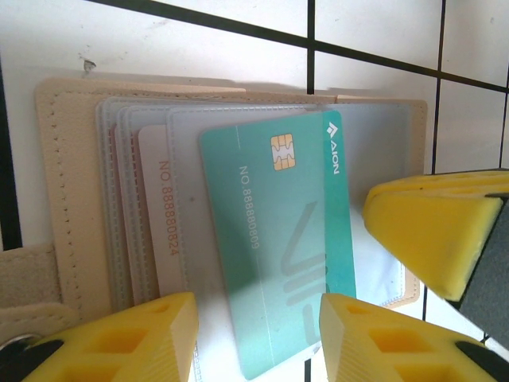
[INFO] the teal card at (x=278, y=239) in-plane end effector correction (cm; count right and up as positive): (0.7, 1.0)
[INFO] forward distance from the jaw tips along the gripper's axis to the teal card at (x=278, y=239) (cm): 2.1
